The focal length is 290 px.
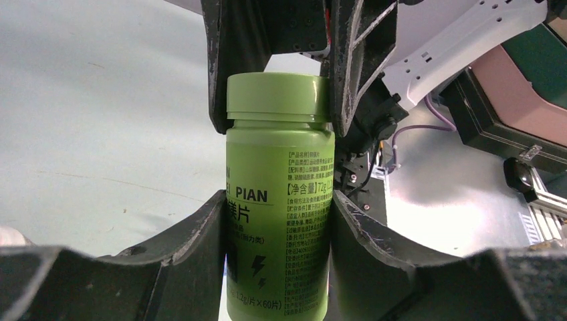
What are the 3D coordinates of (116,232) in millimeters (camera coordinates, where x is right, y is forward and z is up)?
(-208, 350, -88)

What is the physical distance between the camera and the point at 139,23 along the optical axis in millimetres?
554

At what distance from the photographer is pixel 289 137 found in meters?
0.109

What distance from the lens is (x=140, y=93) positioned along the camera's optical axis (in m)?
0.469

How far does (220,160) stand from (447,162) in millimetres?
503

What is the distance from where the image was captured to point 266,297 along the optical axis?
11.9 cm

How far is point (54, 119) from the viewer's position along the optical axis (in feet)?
1.308

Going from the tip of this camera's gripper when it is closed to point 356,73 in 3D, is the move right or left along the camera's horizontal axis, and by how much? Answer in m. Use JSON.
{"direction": "right", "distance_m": 0.032}

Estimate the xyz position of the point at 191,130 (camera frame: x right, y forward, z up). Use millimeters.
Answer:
(-152, 465, 49)

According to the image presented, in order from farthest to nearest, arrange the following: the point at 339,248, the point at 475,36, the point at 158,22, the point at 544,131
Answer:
1. the point at 544,131
2. the point at 158,22
3. the point at 475,36
4. the point at 339,248

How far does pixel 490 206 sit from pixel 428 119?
0.788 feet

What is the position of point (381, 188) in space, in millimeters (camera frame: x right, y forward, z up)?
(175, 525, -51)

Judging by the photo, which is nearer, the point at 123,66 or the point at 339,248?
the point at 339,248

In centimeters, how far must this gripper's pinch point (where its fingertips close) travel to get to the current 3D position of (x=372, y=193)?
39.6

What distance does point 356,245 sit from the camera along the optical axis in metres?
0.085

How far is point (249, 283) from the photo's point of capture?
121 millimetres

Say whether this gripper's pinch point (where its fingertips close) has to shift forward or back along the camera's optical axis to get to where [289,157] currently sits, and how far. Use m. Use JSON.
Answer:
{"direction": "back", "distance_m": 0.038}

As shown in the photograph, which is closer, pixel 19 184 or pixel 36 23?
pixel 19 184

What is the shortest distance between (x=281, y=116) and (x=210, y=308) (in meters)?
0.069

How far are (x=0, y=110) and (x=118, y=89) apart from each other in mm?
145

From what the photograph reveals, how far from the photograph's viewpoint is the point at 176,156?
0.432m

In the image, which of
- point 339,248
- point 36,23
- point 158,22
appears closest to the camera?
point 339,248

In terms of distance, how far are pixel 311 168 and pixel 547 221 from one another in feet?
2.641

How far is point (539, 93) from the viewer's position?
576 mm

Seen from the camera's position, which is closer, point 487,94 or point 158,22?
point 158,22

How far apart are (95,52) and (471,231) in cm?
75.7

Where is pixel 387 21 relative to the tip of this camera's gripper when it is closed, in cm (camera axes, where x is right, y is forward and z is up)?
(5.6, 0.2, 9.3)
